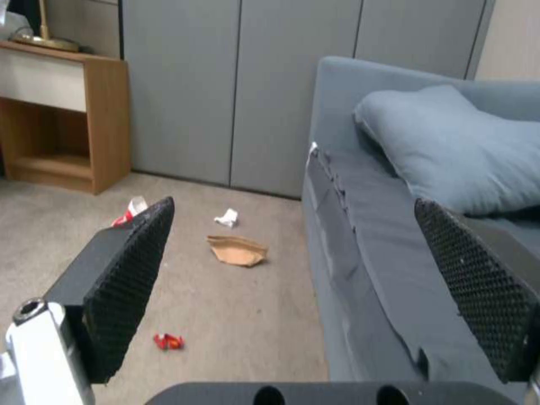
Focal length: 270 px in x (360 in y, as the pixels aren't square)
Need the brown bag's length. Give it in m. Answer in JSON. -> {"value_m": 0.197}
